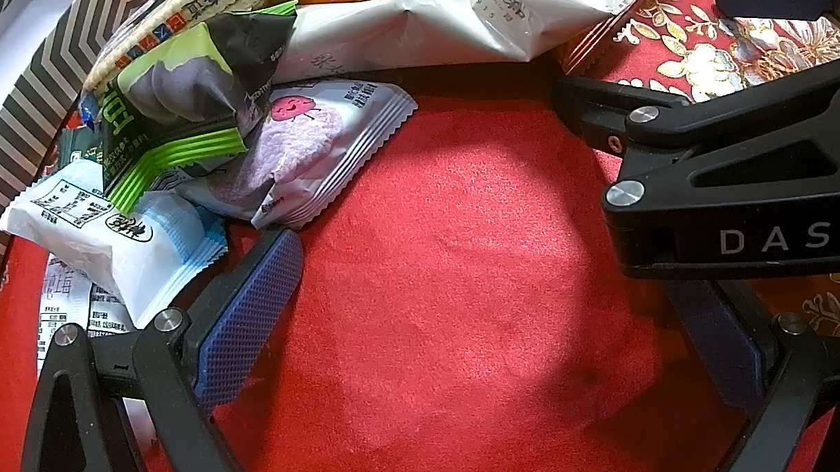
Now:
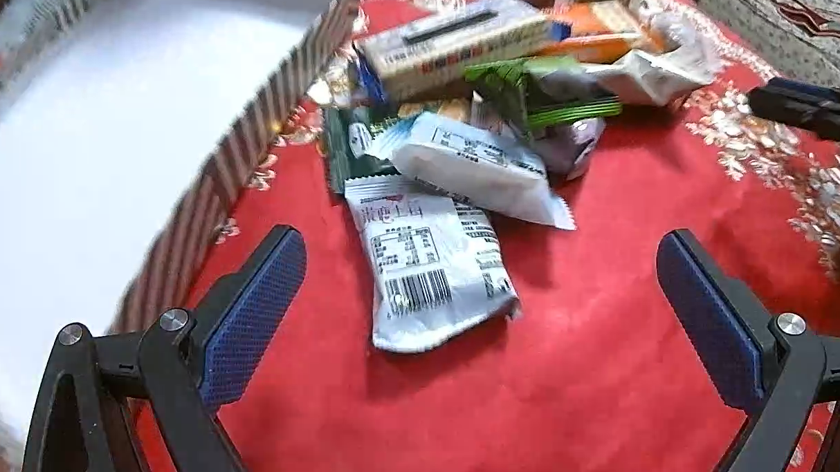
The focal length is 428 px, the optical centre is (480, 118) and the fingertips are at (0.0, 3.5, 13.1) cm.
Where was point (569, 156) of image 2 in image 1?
[238, 200]
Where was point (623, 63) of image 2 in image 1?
out of view
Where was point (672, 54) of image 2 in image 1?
out of view
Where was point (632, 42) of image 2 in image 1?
out of view
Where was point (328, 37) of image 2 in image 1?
[84, 32]
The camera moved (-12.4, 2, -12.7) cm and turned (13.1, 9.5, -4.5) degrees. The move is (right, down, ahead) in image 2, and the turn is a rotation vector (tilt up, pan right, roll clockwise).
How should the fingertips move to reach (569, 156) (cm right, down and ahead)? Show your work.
Match in image 1: (238, 200)
Lens distortion: large, but it has little effect on this depth
With the camera's turn undone = (238, 200) rotated by (-13.1, -9.5, 4.5) degrees = (98, 299)
Disparity in x = 98 - 569 = -471 px
Pixels from centre = 98 - 480 = -382 px
Depth = (focal length × move right - pixels from centre × move ahead) / disparity = (428 × (-12.4) - (-382) × (-12.7)) / (-471) = (-5307.2 - 4851.4) / (-471) = -10158.6 / (-471) = 21.6 cm
Right of the camera = (x - centre x) × depth / focal length = (569 - 480) × 21.6 / 428 = 4.5 cm
Down from the camera = (y - centre y) × depth / focal length = (156 - 118) × 21.6 / 428 = 1.9 cm
Offset = (right, down, depth) - fingertips = (4.5, 1.9, 21.6) - (0.0, 3.5, 13.1) = (4.5, -1.6, 8.5) cm
Between the fingers? no
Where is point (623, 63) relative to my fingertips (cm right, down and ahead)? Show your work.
Match in image 1: out of view, so can't triangulate
Estimated depth ≈ 25.1 cm
Right of the camera ≈ 8.8 cm
Down from the camera ≈ -3.4 cm
Offset = (right, down, depth) - fingertips = (8.8, -3.4, 25.1) - (0.0, 3.5, 13.1) = (8.8, -6.9, 12.0) cm
Between the fingers? no
